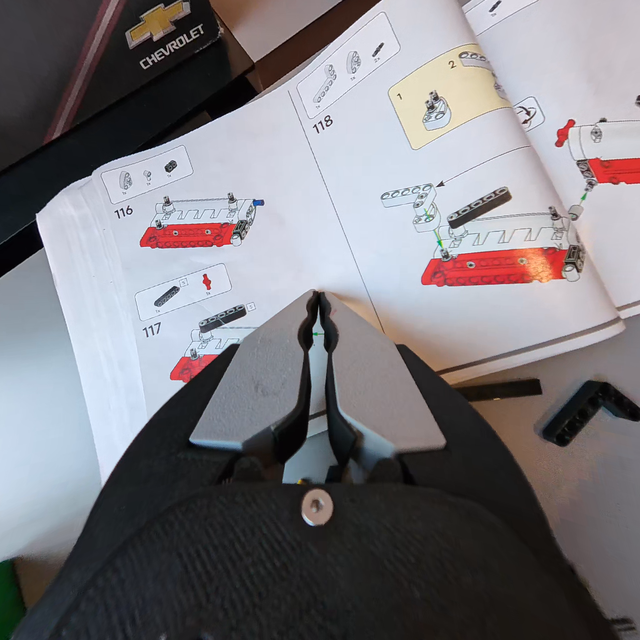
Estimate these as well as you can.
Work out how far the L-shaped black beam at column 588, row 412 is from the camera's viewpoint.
Roughly 131 mm
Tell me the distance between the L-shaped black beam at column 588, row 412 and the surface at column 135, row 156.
Roughly 292 mm
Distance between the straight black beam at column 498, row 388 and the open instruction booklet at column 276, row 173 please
Roughly 170 mm
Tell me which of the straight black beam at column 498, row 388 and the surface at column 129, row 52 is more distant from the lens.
The surface at column 129, row 52
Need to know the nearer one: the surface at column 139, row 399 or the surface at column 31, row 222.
The surface at column 139, row 399
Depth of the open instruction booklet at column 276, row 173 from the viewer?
Roughly 157 mm
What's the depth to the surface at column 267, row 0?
Roughly 180 mm
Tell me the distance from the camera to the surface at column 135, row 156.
Roughly 171 mm
